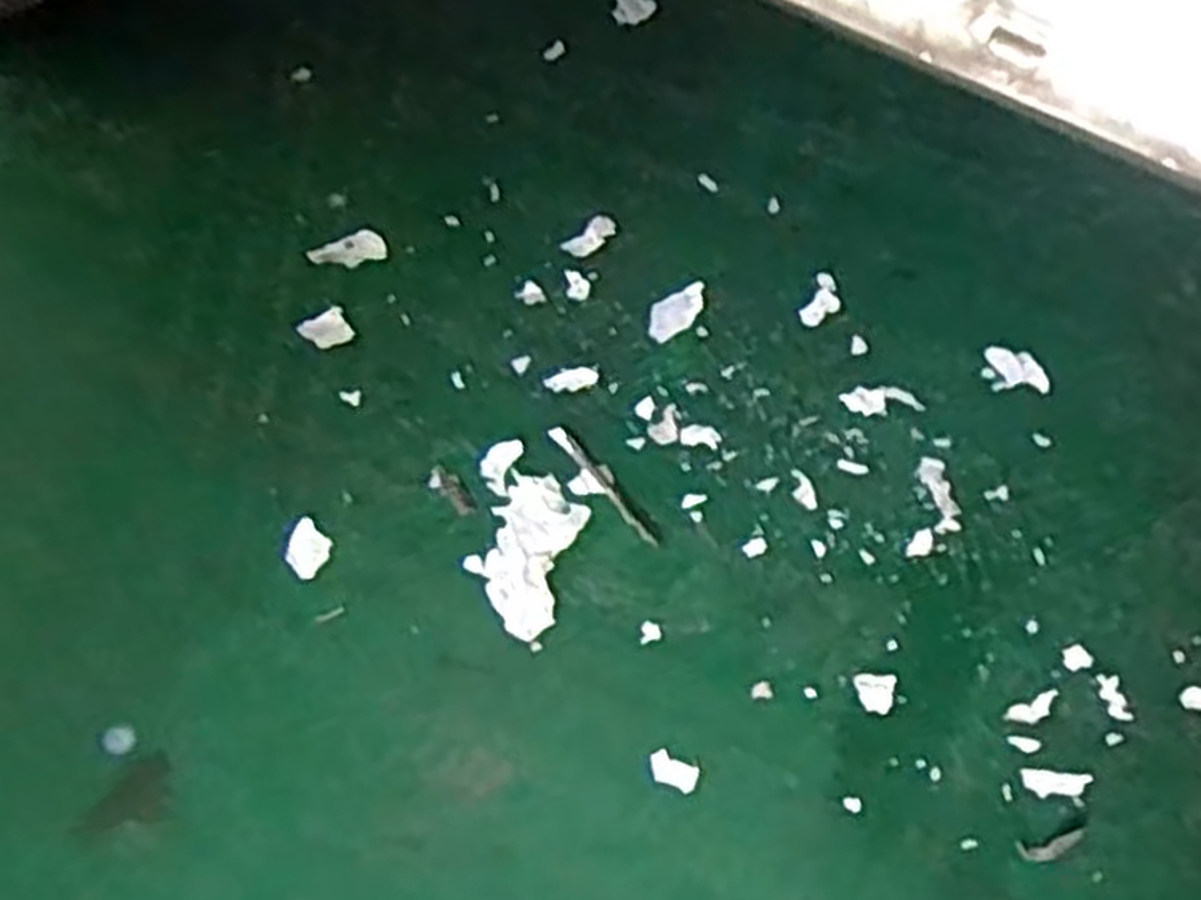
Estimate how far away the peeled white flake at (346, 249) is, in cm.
81.8
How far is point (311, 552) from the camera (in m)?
0.698
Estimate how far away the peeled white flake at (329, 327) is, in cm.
77.9
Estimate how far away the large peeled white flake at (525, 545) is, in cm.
71.3
